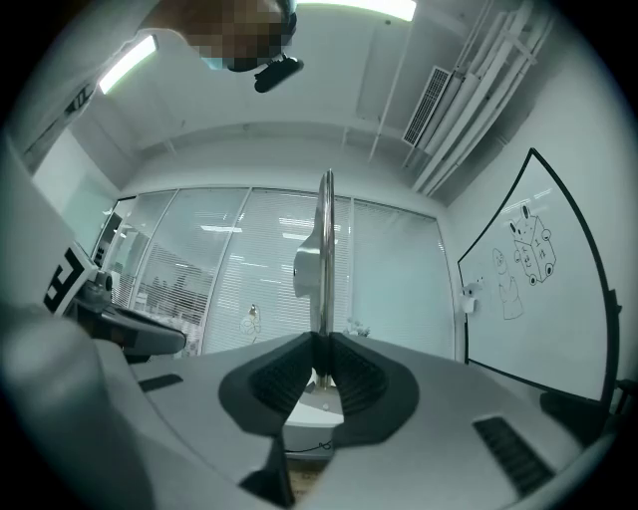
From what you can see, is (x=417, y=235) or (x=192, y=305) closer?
(x=192, y=305)

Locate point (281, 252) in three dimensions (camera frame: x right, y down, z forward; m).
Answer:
(-0.332, -0.032, 1.245)

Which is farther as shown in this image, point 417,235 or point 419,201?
point 419,201

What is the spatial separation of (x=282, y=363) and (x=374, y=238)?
142.4 cm

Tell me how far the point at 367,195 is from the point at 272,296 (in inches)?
55.17

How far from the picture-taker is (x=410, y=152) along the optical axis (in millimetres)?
1719

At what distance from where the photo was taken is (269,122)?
1.63 metres

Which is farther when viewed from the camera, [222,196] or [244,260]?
[222,196]

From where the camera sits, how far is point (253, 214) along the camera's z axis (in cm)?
137.7

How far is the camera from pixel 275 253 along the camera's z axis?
48.74 inches

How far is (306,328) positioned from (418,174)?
8.066ft

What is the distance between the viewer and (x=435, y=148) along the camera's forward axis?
125.4 cm

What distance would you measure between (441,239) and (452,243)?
0.16 metres

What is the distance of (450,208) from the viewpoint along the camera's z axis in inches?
64.73

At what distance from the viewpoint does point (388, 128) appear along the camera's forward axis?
1479 mm

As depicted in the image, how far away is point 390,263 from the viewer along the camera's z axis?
128.3 cm

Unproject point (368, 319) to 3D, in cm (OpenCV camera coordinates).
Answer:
(36.3, 48.4, 107.8)

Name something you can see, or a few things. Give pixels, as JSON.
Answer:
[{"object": "whiteboard", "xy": [523, 279]}]
